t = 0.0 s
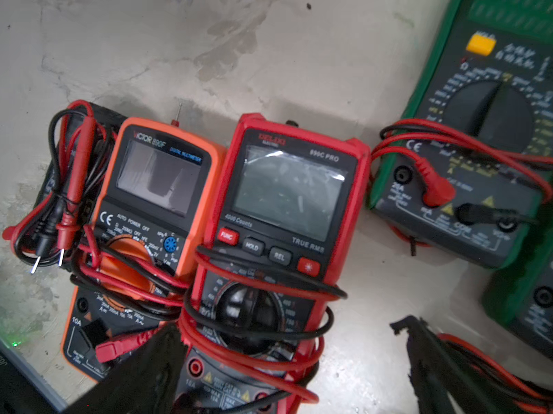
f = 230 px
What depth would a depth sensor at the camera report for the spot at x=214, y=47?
8.0 inches
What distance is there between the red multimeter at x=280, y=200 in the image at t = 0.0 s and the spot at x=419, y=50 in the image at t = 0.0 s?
5.8 inches
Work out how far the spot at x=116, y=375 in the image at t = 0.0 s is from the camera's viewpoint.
2.8 inches
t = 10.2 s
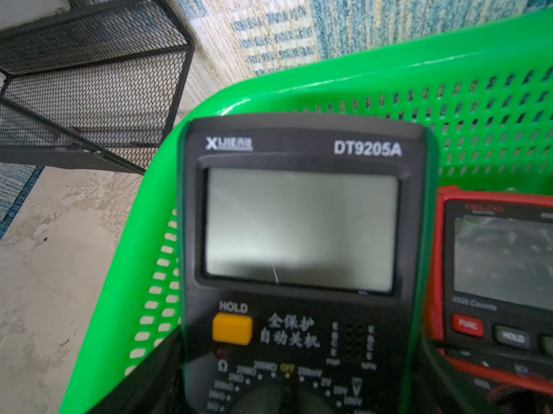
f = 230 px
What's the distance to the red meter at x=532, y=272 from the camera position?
3.9 inches
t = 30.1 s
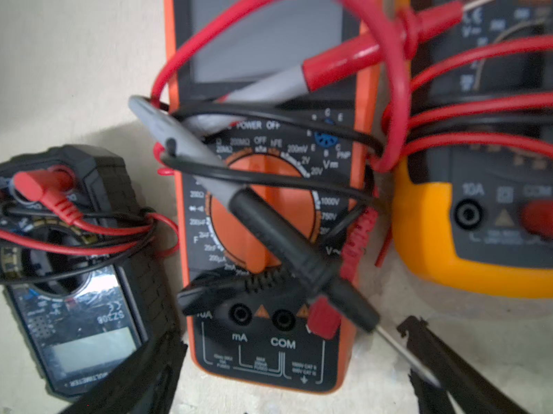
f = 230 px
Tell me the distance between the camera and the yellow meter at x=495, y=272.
2.8 inches
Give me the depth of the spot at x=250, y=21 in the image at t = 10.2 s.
7.4 inches
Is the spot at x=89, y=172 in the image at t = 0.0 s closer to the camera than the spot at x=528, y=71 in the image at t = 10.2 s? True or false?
false
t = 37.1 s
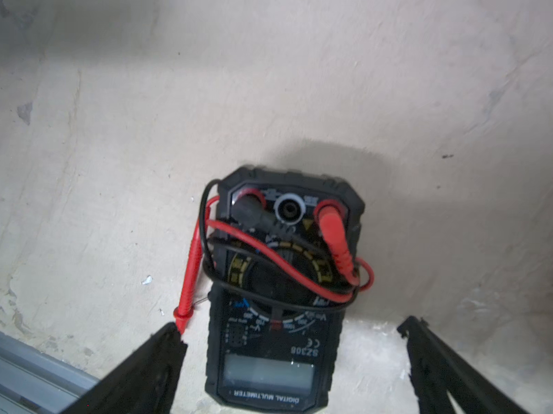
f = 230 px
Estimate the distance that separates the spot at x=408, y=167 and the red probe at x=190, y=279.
5.9 inches
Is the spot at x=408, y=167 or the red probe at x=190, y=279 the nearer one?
the spot at x=408, y=167
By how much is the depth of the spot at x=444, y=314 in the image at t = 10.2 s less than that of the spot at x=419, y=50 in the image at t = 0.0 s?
2.2 inches
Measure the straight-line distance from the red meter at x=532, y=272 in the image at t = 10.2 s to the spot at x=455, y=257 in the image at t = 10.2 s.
1.2 inches
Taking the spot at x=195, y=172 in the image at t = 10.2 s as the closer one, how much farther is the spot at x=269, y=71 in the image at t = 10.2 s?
5.7 inches
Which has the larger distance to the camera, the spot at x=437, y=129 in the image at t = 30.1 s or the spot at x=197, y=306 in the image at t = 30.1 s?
the spot at x=197, y=306 in the image at t = 30.1 s
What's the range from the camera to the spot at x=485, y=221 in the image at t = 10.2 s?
4.4 inches
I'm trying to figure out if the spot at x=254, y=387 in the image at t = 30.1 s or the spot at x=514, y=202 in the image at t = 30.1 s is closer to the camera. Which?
the spot at x=514, y=202 in the image at t = 30.1 s
